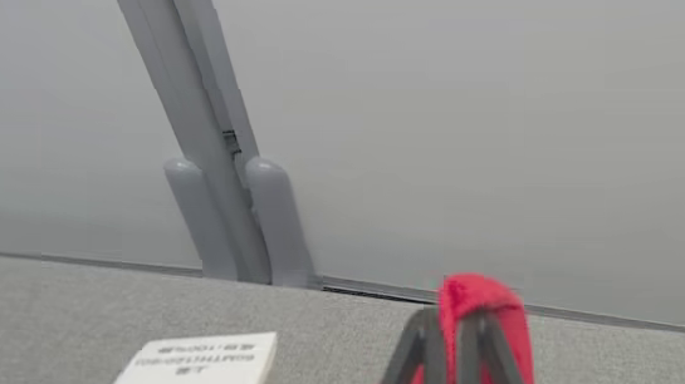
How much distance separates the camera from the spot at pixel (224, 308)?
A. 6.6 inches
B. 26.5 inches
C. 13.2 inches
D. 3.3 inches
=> C
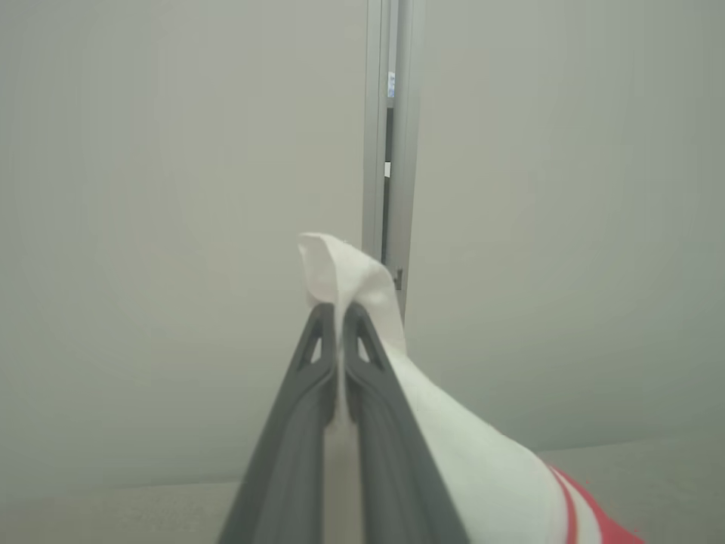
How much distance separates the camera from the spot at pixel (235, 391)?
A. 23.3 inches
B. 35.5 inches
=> A
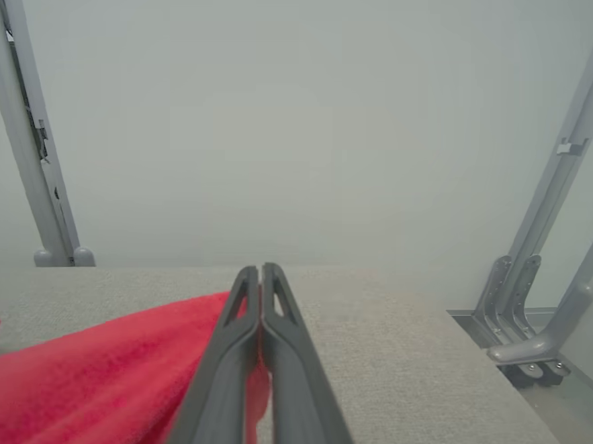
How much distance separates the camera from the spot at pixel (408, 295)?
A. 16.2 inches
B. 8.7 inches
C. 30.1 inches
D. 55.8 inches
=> A
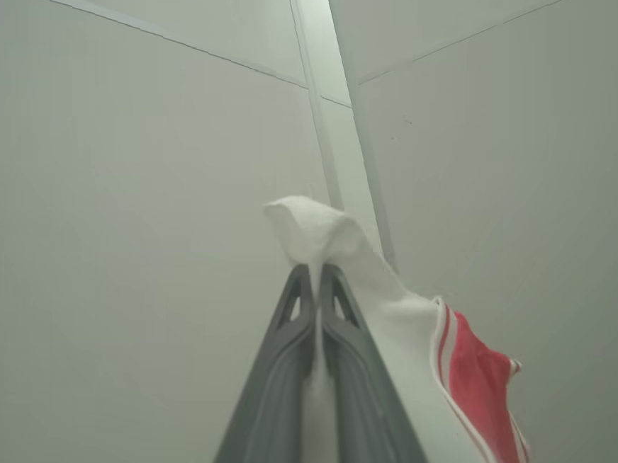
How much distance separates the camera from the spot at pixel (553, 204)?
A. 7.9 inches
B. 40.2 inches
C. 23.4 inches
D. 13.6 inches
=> C
